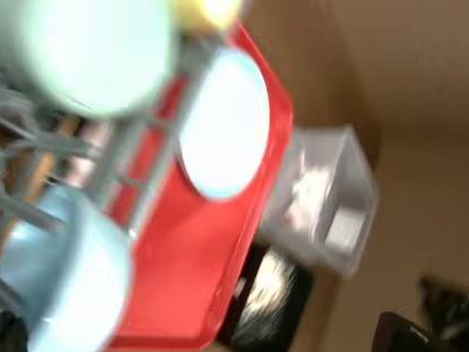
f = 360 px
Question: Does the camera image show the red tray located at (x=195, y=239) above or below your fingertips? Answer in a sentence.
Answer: The red tray located at (x=195, y=239) appears above the fingertips in the camera image.

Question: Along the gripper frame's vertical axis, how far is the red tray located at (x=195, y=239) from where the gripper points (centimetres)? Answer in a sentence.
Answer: For the arm to point straight at the red tray located at (x=195, y=239), its up/down shift in the tool frame is 18.5 cm down.

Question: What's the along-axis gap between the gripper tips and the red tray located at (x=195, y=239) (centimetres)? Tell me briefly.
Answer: 33.8 cm forward.

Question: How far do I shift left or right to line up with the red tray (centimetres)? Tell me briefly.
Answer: Roughly 0.7 cm to the left for the red tray.

